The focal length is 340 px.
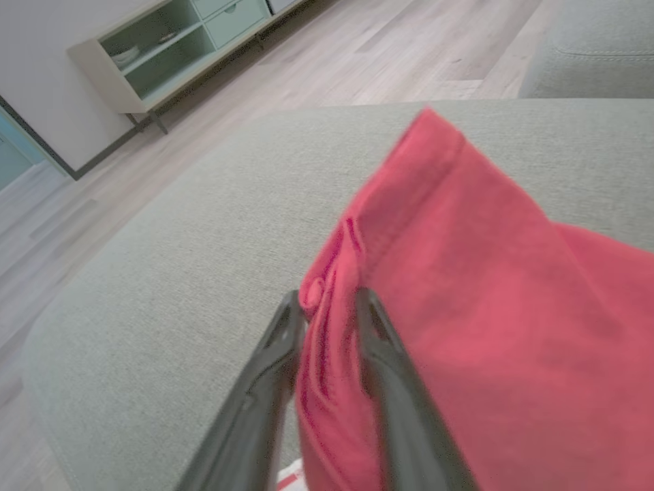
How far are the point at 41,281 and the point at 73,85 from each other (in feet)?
4.624

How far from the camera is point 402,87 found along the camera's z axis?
4.193 ft

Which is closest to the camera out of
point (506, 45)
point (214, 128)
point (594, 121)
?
point (594, 121)

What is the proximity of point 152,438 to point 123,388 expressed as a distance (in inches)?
2.43

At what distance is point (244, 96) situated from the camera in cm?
193.5

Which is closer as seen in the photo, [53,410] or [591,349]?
[591,349]

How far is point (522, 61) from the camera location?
1094mm

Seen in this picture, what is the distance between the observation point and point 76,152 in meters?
2.219

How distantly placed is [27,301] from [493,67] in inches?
76.23

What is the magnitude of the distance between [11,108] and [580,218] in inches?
107.92

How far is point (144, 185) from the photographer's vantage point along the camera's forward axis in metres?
1.636

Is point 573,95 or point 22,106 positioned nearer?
point 573,95

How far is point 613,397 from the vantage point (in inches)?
4.49

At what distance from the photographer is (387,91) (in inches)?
51.27

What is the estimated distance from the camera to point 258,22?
7.143ft

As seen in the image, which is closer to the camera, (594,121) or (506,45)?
(594,121)

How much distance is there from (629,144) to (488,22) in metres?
1.524

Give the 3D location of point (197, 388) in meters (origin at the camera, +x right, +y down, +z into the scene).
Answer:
(-0.089, 0.098, 0.221)

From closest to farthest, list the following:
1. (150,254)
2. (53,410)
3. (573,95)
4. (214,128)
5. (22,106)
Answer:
(53,410), (150,254), (573,95), (214,128), (22,106)

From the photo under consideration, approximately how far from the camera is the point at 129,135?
2.334 m

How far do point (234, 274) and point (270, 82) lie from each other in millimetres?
1890

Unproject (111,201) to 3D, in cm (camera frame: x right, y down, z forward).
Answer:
(-107.4, -21.9, 167.0)

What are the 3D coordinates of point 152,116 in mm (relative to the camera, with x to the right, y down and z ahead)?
(-1135, -840, 2229)
